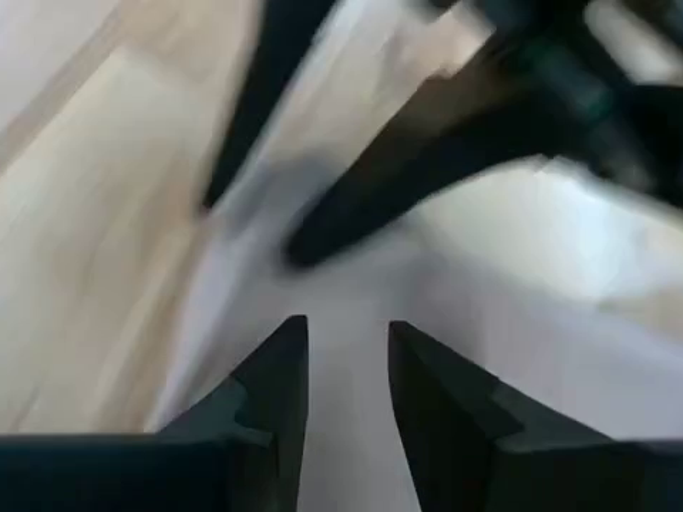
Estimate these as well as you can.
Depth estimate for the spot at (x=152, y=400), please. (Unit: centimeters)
10.7 cm
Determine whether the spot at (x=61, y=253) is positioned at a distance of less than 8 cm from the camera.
no
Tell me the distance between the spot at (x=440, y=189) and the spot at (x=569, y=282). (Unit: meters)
0.126 m
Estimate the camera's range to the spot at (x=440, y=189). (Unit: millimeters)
124 mm
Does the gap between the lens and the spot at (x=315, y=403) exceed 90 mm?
yes
